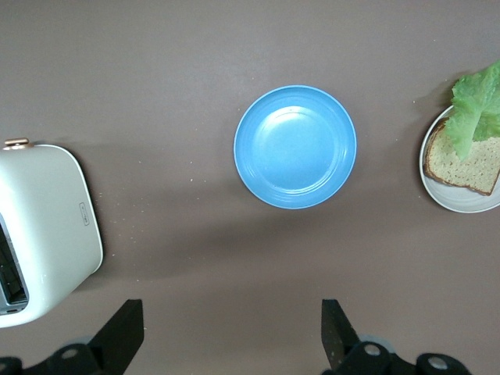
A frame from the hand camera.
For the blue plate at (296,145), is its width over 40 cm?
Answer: no
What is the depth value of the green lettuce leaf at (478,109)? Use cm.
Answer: 46.5 cm
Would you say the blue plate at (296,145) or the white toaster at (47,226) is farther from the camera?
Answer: the blue plate
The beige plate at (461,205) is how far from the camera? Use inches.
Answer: 20.6 in
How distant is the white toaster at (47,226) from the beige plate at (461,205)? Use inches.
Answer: 25.4 in
